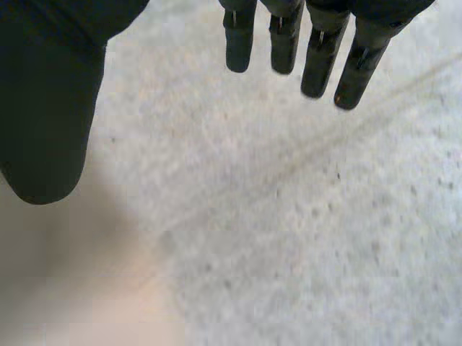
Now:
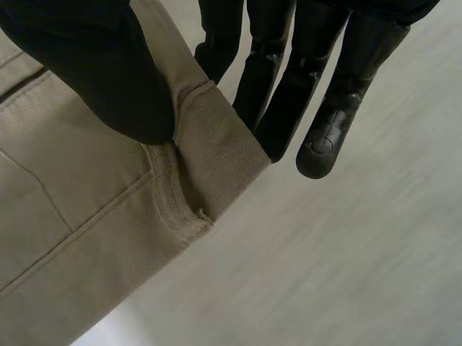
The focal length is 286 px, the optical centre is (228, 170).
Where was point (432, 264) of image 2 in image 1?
out of view
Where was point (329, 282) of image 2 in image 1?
out of view
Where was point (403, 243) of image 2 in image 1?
out of view
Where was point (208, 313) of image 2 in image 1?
out of view
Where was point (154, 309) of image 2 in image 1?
out of view
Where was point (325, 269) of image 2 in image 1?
out of view
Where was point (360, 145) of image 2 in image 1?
out of view
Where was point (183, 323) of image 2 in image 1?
out of view
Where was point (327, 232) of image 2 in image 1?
out of view
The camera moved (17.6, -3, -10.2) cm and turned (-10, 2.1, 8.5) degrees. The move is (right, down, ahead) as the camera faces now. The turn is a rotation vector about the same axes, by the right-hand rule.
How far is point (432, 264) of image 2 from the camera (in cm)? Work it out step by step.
In image 1: out of view, so can't triangulate
Depth ~ 52.2 cm
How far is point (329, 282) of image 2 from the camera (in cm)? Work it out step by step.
In image 1: out of view, so can't triangulate
Depth ~ 53.2 cm
